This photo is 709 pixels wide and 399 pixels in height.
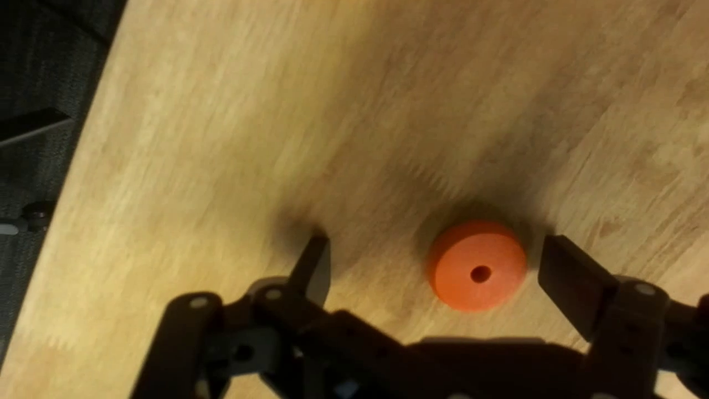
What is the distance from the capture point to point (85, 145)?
0.440 ft

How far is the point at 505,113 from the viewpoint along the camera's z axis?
5.44 inches

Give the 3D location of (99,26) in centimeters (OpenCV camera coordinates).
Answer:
(-54.0, -37.0, 85.7)

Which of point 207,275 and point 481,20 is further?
point 207,275

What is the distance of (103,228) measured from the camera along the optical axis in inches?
5.73

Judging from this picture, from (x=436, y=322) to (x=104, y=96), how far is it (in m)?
0.148

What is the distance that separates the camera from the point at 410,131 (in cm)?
13.9

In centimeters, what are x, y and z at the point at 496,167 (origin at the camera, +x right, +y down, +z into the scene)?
(5.0, -1.3, 14.6)

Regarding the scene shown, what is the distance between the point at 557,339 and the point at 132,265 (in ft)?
0.586

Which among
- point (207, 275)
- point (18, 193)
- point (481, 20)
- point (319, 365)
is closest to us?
point (319, 365)

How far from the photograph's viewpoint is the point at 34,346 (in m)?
0.164

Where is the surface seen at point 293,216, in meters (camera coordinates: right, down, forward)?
(-0.023, 0.005, 0.148)

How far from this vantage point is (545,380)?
8.4cm

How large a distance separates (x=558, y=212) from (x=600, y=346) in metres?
0.079

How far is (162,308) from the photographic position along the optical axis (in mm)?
161

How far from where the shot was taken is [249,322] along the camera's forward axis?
0.111 m

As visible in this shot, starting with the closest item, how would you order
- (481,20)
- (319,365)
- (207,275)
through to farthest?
(319,365) < (481,20) < (207,275)

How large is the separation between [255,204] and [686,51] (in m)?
0.153

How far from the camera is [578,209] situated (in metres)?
0.154

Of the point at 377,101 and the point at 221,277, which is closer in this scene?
the point at 377,101

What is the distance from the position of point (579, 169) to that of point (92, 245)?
7.05 inches

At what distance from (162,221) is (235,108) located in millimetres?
50
